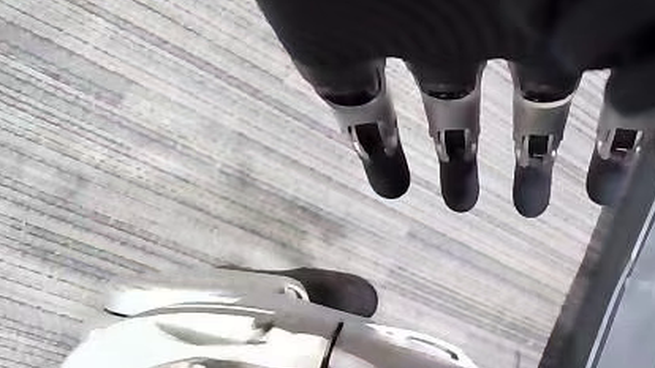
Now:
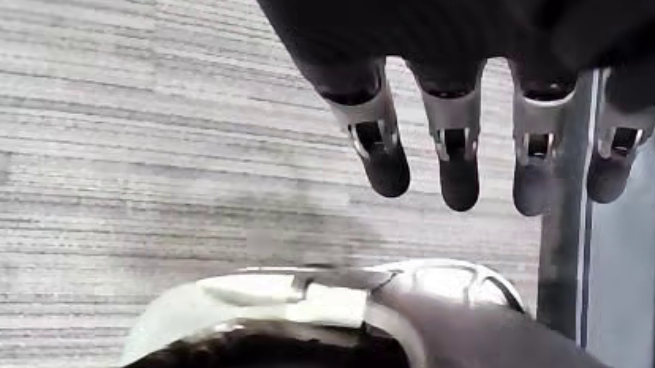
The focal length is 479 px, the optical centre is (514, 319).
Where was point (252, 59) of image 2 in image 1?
hidden
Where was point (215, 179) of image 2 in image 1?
[302, 172]
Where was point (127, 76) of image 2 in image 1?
[265, 61]
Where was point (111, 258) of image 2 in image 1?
[178, 205]
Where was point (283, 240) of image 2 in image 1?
[337, 246]
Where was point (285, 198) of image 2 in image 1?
[355, 210]
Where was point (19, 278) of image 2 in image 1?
[84, 191]
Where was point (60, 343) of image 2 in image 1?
[93, 263]
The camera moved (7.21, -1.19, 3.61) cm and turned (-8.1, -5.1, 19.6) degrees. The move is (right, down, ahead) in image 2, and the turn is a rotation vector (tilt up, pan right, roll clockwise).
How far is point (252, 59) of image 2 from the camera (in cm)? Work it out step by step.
Same point in image 1: hidden, so can't triangulate
Depth by eye ≈ 53.2 cm
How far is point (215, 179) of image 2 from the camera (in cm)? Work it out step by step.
Same point in image 1: (302, 172)
Lens distortion: small
Without the rotation = (302, 172) rotated by (8.1, 5.1, -19.6) degrees = (295, 178)
Parallax in x = 295 - 215 = 80 px
Pixels from centre = 295 - 514 = -219 px
Depth = (focal length · move right - pixels from centre · move ahead) / parallax = (479 · 7.21 - (-219) · 3.61) / 80 = (3453.59 - (-790.59)) / 80 = 4244.18 / 80 = 53.1 cm
